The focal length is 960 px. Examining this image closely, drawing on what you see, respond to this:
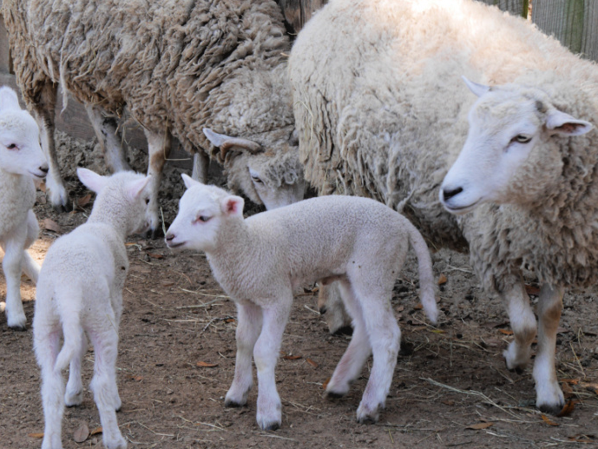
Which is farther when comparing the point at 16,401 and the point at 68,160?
the point at 68,160

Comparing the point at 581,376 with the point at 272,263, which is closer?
the point at 272,263

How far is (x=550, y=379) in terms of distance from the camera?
12.9 ft

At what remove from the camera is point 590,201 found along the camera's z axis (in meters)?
3.61

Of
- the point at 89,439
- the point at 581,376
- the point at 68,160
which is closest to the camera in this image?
the point at 89,439

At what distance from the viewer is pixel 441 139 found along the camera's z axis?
13.1 ft

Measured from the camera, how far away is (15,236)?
169 inches

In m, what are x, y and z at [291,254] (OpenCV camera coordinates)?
(-0.03, 0.11, 3.66)

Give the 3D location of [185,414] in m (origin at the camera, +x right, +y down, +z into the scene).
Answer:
(-0.44, 0.73, 3.72)

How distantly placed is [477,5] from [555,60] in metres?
0.64

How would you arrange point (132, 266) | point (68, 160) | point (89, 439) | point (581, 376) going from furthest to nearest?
1. point (68, 160)
2. point (132, 266)
3. point (581, 376)
4. point (89, 439)

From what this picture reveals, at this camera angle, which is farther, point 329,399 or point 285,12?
point 285,12

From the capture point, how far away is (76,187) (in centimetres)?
647

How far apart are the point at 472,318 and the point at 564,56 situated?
154 centimetres

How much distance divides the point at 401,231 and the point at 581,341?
1408mm

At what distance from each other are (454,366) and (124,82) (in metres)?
2.55

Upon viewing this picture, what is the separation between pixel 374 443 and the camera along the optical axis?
3.57 metres

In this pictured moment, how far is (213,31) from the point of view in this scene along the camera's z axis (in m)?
5.34

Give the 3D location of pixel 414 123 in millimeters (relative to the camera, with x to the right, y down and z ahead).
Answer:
(490, -428, 4108)

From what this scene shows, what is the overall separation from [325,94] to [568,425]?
182 centimetres

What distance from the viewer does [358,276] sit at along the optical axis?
3.74m

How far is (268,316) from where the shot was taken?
3.61 meters

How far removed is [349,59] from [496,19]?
2.22 ft
